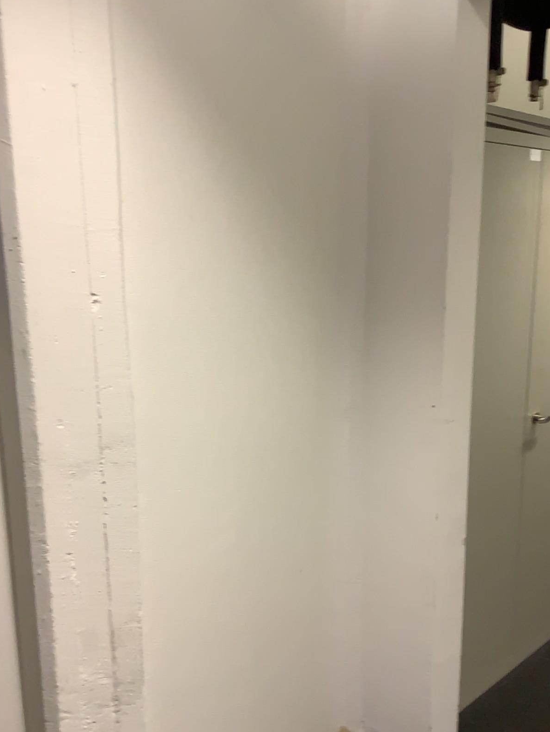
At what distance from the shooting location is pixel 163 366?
1.67 metres

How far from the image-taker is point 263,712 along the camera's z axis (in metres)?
2.08

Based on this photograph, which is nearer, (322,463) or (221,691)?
(221,691)

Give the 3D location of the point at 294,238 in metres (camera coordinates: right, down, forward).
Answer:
(0.05, -0.33, 1.93)

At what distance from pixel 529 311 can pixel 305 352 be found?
3.07 ft

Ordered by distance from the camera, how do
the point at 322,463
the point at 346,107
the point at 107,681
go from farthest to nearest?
1. the point at 322,463
2. the point at 346,107
3. the point at 107,681

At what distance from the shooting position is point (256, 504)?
6.42 feet

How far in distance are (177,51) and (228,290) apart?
54 centimetres

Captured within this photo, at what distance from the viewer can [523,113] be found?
2.42 metres

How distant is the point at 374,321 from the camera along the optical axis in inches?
82.1

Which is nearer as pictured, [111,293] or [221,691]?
[111,293]

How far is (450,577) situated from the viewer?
213 centimetres

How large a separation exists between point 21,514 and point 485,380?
151 centimetres

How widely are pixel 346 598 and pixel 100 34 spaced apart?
5.53ft

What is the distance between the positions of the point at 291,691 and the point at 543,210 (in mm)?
1767

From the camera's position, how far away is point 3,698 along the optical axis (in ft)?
5.19

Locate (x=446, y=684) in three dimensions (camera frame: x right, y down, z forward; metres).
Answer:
(0.52, 0.96, 2.20)

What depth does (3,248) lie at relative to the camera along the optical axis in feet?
4.49

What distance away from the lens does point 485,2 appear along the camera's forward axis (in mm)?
1887

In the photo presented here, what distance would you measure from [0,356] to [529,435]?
1.91 metres

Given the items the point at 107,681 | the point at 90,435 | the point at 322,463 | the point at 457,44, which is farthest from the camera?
the point at 322,463

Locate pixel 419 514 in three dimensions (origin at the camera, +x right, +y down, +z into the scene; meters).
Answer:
(0.41, 0.43, 2.11)
